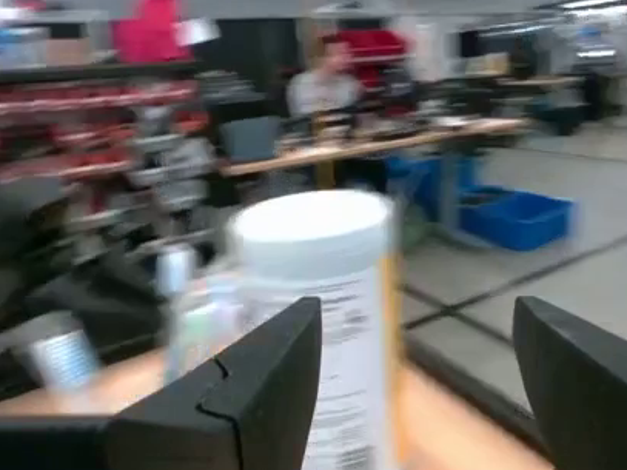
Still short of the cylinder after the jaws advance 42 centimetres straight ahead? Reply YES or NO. NO
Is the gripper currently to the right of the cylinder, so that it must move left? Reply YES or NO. YES
